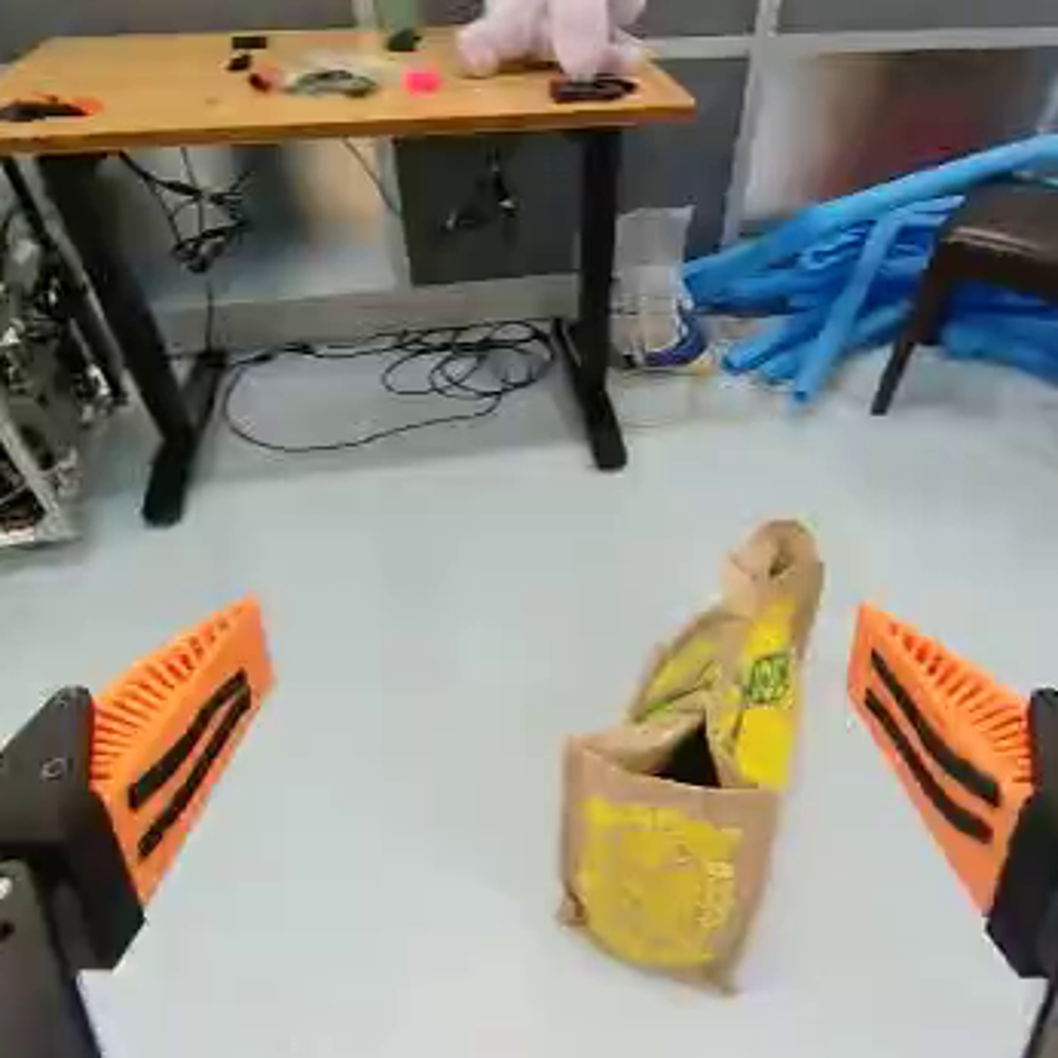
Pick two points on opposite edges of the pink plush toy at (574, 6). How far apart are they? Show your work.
Real span ≈ 23.2 cm
Edge pixels: (484, 6), (640, 6)
Span in pixels = 640 - 484 = 156 px
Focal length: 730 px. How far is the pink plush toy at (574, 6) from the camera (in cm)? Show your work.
Distance from the camera = focal length · real span / span in pixels = 730 · 23.2 / 156 = 108.6 cm
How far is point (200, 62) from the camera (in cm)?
114.9
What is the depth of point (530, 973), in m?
0.846
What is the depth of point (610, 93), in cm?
104.6
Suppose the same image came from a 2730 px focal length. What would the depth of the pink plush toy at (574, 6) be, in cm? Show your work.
Distance from the camera = focal length · real span / span in pixels = 2730 · 23.2 / 156 = 406.0 cm
